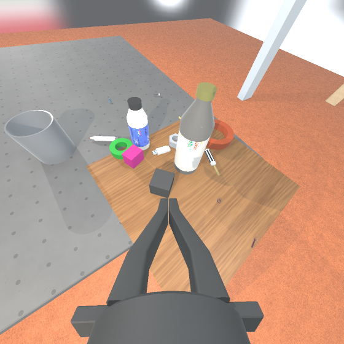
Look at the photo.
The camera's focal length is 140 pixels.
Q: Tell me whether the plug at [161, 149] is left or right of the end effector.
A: Left, no doubt.
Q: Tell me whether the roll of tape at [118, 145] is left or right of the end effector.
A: Left, no doubt.
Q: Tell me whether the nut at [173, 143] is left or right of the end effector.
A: Right, no doubt.
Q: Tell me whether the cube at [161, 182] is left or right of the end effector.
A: Left, no doubt.
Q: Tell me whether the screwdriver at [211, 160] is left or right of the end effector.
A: Right, no doubt.
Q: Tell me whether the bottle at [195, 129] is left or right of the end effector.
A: Right, no doubt.
